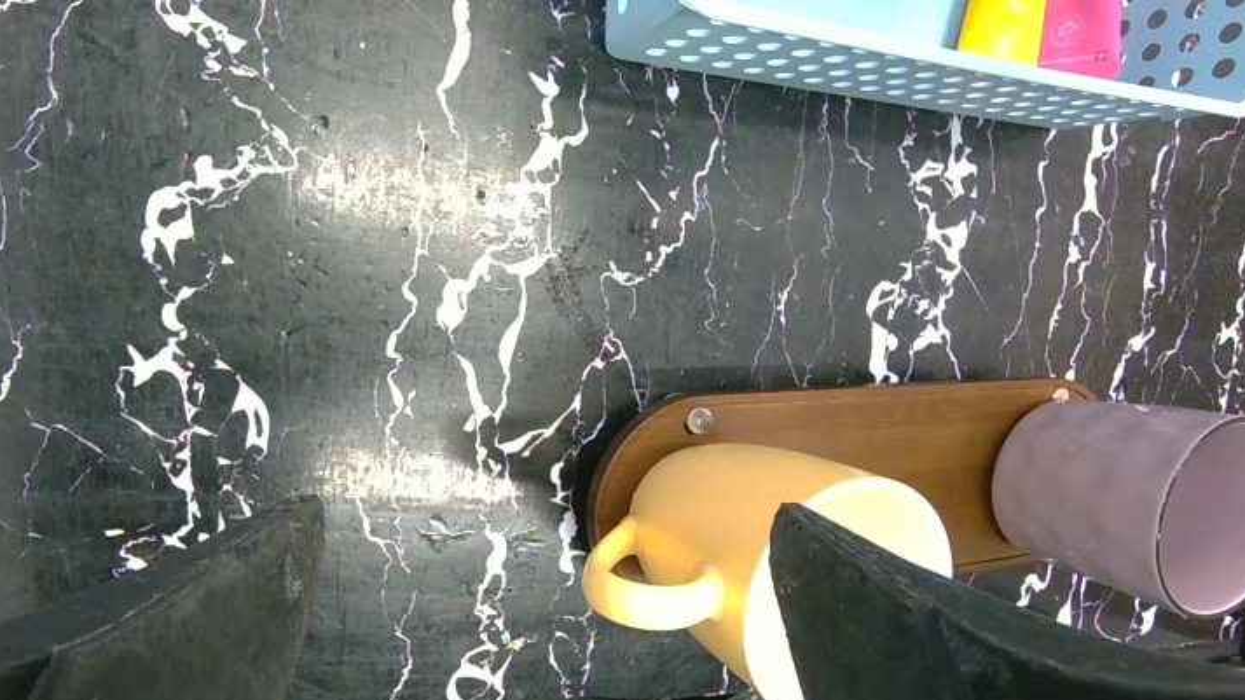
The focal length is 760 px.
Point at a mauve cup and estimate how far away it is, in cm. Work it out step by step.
Location: (1142, 493)
Endpoints: (1130, 594), (1154, 407)
Apparent span = √((1154 − 1130)² + (594 − 407)²) = 189 px
Physical span ≈ 8.2 cm
Depth = focal length × physical span ÷ apparent span = 760 × 8.2 ÷ 189 = 33.0 cm
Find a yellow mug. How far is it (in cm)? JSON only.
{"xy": [709, 496], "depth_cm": 25.7}
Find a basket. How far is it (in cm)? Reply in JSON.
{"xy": [1203, 44], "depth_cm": 33.8}
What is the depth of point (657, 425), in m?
0.314
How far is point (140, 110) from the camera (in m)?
0.256
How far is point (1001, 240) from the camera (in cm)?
39.6
